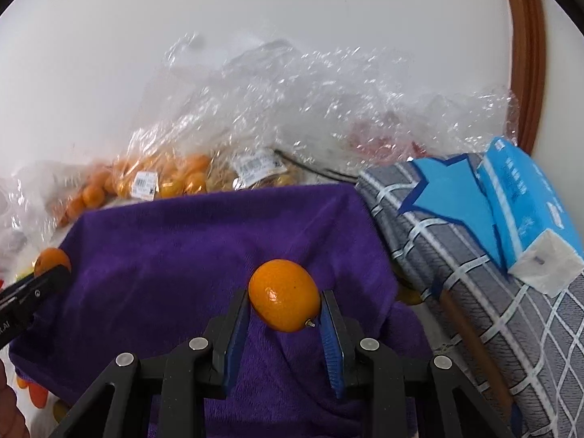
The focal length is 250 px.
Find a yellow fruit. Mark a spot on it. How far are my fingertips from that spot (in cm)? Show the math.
Where the fingertips would meet: at (285, 302), depth ≈ 12.9 cm
Yellow fruit: at (284, 295), depth ≈ 10.6 cm
Ahead = object depth − fingertip depth = 10.6 − 12.9 = -2.3 cm
Right of the fingertips ≈ -0.1 cm
Down from the fingertips ≈ -1.0 cm
Total distance = √(ahead² + right² + down²) = √((-2.3)² + (-0.1)² + (-1.0)²) = 2.5 cm
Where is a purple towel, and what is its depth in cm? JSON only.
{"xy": [157, 268], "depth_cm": 21.1}
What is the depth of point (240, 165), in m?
0.271
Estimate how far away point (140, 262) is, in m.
0.217
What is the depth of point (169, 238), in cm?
23.8
